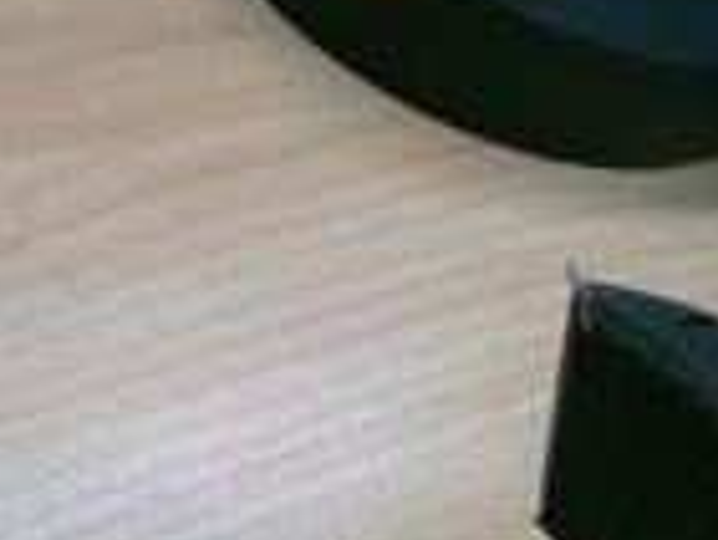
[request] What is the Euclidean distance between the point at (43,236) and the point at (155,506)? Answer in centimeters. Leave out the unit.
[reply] 5.4
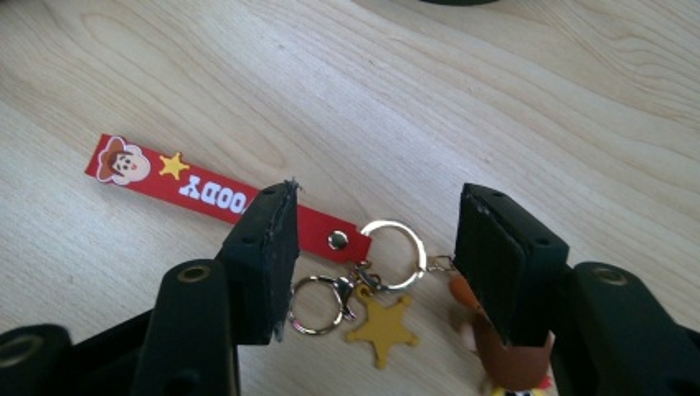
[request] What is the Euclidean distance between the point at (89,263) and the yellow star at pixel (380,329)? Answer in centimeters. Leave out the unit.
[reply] 11.6
